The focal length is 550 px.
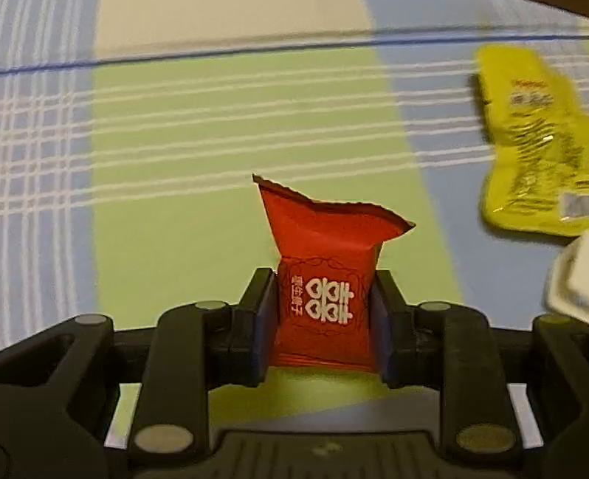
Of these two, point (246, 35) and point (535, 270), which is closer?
point (535, 270)

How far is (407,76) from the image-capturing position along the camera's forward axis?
268 millimetres

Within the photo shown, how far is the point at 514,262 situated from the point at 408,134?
0.258ft

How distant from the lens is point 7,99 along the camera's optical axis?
234 mm

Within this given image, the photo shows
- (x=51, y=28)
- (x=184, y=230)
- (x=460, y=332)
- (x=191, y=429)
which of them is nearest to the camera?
(x=191, y=429)

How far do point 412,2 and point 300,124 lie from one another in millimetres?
109

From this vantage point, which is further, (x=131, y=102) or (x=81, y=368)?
(x=131, y=102)

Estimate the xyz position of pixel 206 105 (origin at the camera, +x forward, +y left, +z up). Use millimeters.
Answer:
(247, 41, 61)

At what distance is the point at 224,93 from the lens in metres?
0.25

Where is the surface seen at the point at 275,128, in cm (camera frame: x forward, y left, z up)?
(24.8, 0.9, 5.0)

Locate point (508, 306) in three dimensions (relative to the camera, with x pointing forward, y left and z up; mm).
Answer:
(229, -93, -32)

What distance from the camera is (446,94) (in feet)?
0.88

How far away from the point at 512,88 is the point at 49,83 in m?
0.23

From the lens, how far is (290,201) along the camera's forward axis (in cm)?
15.3

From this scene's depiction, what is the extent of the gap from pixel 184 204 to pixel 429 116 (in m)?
0.13

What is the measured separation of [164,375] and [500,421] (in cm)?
4.9

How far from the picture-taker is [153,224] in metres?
0.23

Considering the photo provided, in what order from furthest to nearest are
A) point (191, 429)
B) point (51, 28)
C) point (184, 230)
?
point (51, 28) > point (184, 230) > point (191, 429)

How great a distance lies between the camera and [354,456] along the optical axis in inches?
2.49

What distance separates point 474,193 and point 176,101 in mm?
146

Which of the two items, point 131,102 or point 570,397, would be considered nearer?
point 570,397

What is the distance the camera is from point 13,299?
8.06 inches

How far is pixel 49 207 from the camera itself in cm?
22.1
